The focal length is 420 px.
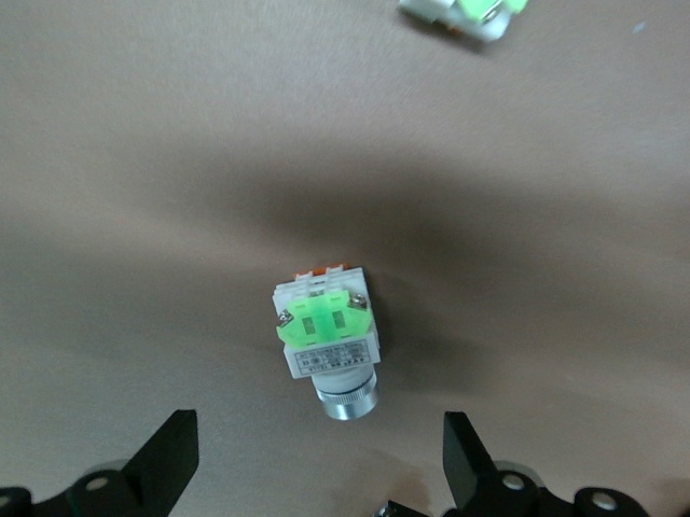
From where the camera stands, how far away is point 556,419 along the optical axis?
22.5cm

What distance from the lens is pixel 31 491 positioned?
0.244 m

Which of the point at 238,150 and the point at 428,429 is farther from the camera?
the point at 428,429

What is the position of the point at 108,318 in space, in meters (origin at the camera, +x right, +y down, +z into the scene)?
(-0.114, 0.026, 0.198)

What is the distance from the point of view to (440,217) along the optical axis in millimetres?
179

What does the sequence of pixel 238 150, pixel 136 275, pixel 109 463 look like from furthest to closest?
pixel 109 463 → pixel 136 275 → pixel 238 150

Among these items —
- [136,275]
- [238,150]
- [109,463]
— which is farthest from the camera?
[109,463]

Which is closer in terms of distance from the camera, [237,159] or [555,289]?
[237,159]

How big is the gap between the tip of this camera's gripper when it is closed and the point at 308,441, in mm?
76

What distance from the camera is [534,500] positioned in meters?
0.098

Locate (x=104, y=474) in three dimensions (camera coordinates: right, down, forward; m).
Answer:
(-0.062, 0.054, 0.106)

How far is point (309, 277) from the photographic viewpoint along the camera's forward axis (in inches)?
7.42

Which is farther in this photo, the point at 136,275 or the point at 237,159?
the point at 136,275

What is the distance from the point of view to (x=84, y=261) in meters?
0.186

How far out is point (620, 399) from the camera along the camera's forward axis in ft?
0.721

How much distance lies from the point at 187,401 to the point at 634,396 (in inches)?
9.31

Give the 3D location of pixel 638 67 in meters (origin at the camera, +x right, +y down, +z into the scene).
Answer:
(0.109, -0.074, 0.156)

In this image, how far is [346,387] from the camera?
8.01 inches

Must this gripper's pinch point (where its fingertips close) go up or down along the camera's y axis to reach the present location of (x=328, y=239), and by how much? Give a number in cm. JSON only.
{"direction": "up", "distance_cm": 7.2}

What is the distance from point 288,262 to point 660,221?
0.537 feet

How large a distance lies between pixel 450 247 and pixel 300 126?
82 mm

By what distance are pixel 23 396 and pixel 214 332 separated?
0.366 feet

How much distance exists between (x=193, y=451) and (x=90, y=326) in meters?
0.095

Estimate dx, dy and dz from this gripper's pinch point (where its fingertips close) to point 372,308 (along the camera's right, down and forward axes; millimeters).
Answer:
(22, -41, 34)

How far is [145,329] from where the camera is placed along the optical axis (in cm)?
20.0

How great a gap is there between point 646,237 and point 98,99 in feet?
0.769

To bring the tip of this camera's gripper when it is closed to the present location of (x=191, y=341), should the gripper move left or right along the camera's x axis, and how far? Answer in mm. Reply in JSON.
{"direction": "left", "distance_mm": 66}
